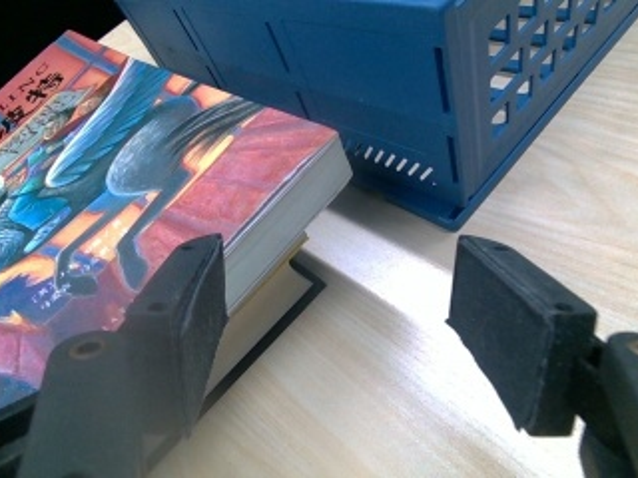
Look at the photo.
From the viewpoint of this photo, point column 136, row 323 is 6.7 centimetres away.
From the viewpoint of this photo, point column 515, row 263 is 8.6 centimetres away.
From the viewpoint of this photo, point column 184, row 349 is 6.9 centimetres away.
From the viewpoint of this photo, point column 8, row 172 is 20.2 centimetres away.
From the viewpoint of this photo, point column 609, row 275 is 15.6 centimetres away.
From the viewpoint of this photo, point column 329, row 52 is 16.5 centimetres away.
